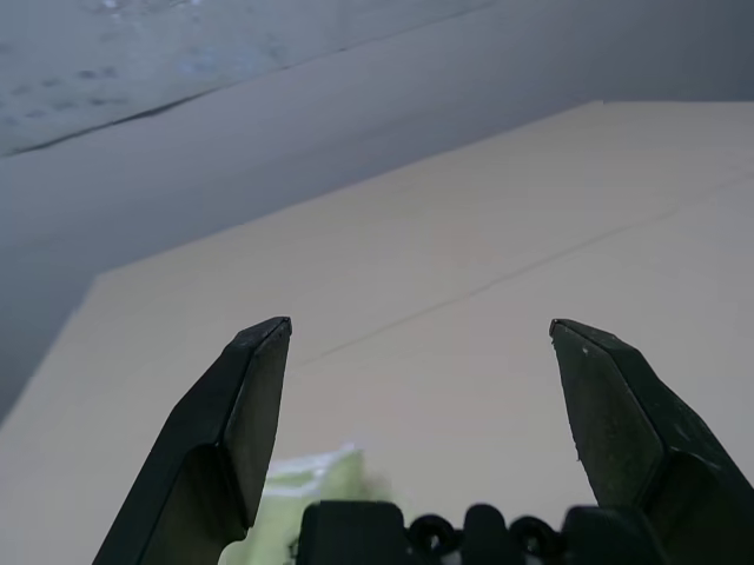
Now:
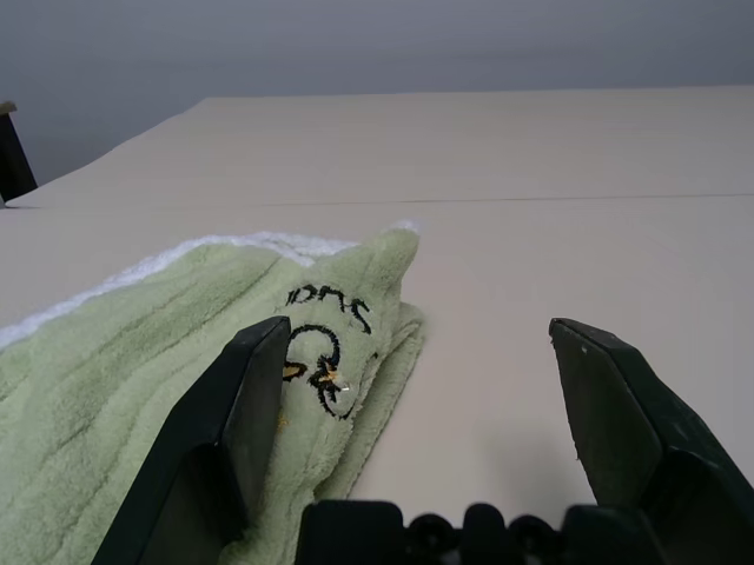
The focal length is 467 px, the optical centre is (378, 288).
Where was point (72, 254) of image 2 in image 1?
[62, 531]
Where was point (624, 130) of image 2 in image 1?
[479, 205]
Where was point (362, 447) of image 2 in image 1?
out of view
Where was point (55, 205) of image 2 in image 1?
[17, 477]
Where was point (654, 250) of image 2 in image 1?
[529, 337]
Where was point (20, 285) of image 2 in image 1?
out of view
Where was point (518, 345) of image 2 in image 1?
[458, 477]
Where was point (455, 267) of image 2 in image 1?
[391, 416]
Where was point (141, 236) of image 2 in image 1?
[119, 482]
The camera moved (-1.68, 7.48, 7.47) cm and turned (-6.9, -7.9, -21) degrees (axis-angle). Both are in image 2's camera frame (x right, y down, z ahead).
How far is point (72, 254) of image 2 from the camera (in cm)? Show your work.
Match in image 1: (62, 531)
Lens distortion: small
With the camera's turn undone = (62, 531) rotated by (6.9, 7.9, 21) degrees = (110, 347)
Parallax in y = 347 - 254 = 93 px
Pixels from centre = 347 - 288 = 59 px
Depth = (focal length × move down - pixels from centre × move ahead) / parallax = (467 × 7.48 - 59 × 7.47) / 93 = (3493.16 - 440.73) / 93 = 3052.43 / 93 = 32.8 cm
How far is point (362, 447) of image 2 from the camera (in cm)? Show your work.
Match in image 1: out of view, so can't triangulate
Estimated depth ≈ 17.0 cm
